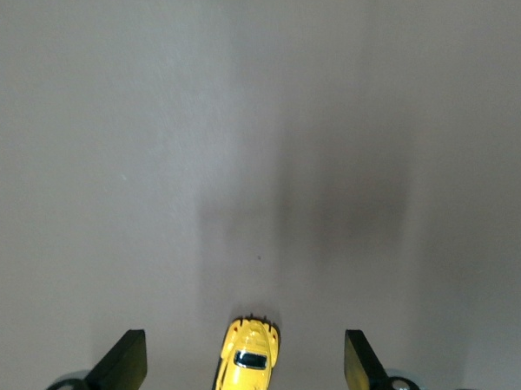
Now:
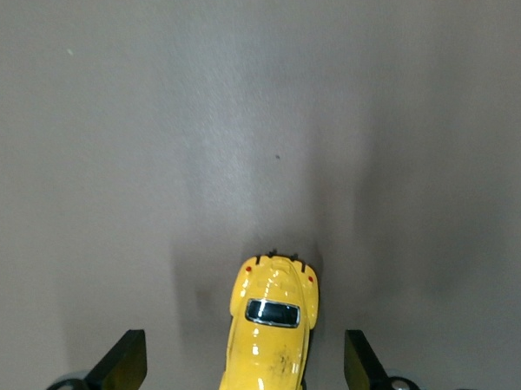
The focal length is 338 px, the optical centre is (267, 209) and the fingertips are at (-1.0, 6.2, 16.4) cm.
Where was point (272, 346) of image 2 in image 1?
[249, 381]
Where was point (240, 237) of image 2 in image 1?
[229, 305]
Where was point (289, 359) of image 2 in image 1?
[259, 388]
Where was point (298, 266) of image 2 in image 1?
[266, 327]
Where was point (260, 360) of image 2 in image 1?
[241, 389]
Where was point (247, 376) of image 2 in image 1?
out of view
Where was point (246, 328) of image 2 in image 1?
[232, 368]
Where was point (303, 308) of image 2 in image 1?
[269, 356]
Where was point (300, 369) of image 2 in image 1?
out of view
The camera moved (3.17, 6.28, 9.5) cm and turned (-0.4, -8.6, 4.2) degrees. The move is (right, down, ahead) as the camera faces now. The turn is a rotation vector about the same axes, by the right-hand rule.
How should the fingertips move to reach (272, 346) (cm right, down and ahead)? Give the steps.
Same point in image 1: (249, 381)
Lens distortion: small
Without the rotation = (249, 381) rotated by (0.4, 8.6, -4.2) degrees = (312, 378)
Shift in x = 312 - 272 = 40 px
Pixels from centre = 312 - 267 = 45 px
Depth = (focal length * move right - pixels from centre * move ahead) / shift = (338 * 3.17 - 45 * 9.5) / 40 = (1071.46 - 427.5) / 40 = 643.96 / 40 = 16.1 cm
Right of the camera = (x - centre x) * depth / focal length = (272 - 267) * 16.1 / 338 = 0.2 cm
Down from the camera = (y - centre y) * depth / focal length = (346 - 209) * 16.1 / 338 = 6.5 cm
From the fingertips = (right, down, depth) - fingertips = (0.2, 6.5, 16.1) - (-1.0, 6.2, 16.4) = (1.2, 0.3, -0.3) cm
Is that point where the fingertips would close? yes
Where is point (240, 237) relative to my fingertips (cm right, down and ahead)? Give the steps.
Same point in image 1: (229, 305)
Lens distortion: small
Without the rotation = (229, 305) rotated by (0.4, 8.6, -4.2) degrees = (287, 303)
Shift in y = 303 - 237 = 66 px
Pixels from centre = 303 - 209 = 94 px
Depth = (focal length * move down - pixels from centre * move ahead) / shift = (338 * 6.28 - 94 * 9.5) / 66 = (2122.64 - 893) / 66 = 1229.64 / 66 = 18.6 cm
Right of the camera = (x - centre x) * depth / focal length = (240 - 267) * 18.6 / 338 = -1.5 cm
Down from the camera = (y - centre y) * depth / focal length = (237 - 209) * 18.6 / 338 = 1.5 cm
From the fingertips = (right, down, depth) - fingertips = (-1.5, 1.5, 18.6) - (-1.0, 6.2, 16.4) = (-0.5, -4.7, 2.2) cm
Is that point where the fingertips would close? no
